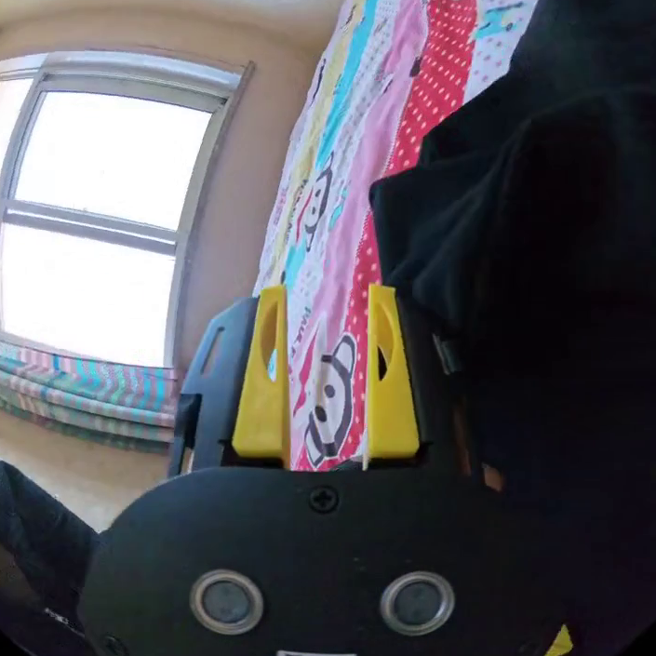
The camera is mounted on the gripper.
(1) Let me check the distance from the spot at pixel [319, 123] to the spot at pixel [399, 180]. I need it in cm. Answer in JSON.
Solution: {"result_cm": 48}
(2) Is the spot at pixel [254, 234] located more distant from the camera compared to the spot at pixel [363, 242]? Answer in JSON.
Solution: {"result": true}
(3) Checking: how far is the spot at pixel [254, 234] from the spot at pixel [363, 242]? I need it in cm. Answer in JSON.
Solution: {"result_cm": 90}
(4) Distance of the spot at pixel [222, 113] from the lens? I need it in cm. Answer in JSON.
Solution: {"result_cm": 93}
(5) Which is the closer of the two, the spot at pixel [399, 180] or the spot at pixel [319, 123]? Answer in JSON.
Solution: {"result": "spot at pixel [399, 180]"}
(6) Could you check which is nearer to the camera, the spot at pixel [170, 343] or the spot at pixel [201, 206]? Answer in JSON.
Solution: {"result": "spot at pixel [201, 206]"}
